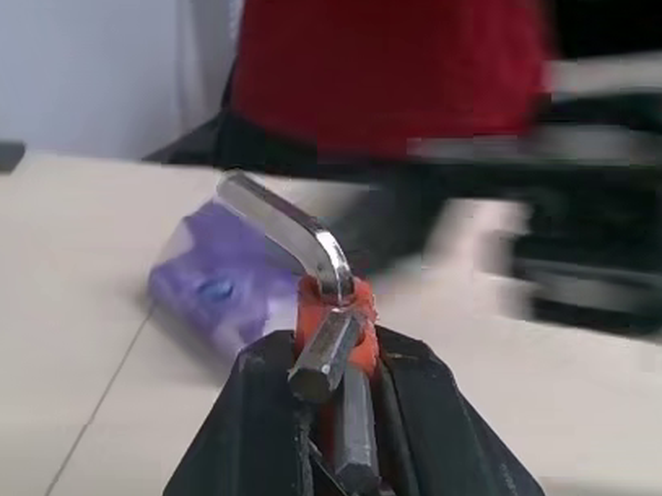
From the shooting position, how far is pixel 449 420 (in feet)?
0.24

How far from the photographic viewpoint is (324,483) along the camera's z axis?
6.8 cm

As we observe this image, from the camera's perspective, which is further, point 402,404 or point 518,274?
point 518,274

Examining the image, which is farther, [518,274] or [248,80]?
[248,80]

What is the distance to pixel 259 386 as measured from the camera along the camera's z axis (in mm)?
74

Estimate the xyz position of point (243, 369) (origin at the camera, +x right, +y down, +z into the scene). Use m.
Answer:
(-0.011, 0.015, 0.078)

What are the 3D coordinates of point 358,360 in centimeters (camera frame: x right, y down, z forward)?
(0.3, 1.4, 8.0)

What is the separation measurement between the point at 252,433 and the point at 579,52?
13.8 cm

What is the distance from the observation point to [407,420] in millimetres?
72

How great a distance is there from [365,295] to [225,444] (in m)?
0.03

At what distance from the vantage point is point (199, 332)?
1.251 feet

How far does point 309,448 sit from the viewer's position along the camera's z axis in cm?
6.8

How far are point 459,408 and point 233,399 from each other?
26 millimetres

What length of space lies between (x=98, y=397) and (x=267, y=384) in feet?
0.95

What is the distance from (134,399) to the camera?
0.33m

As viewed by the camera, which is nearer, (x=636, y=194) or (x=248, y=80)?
(x=636, y=194)

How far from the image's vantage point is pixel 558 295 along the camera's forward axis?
146 millimetres

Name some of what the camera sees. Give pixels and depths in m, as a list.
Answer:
- loose hex key (285, 223): 0.094 m
- hex key holder (327, 365): 0.071 m
